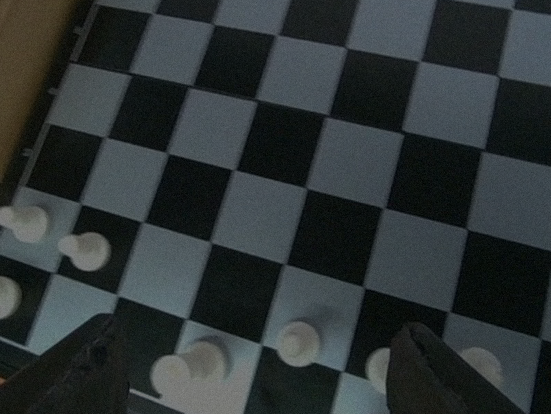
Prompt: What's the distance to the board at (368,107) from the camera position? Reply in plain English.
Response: Seen from the camera, the board at (368,107) lies at a depth of 22.5 cm.

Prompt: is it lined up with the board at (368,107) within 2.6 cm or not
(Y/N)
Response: N

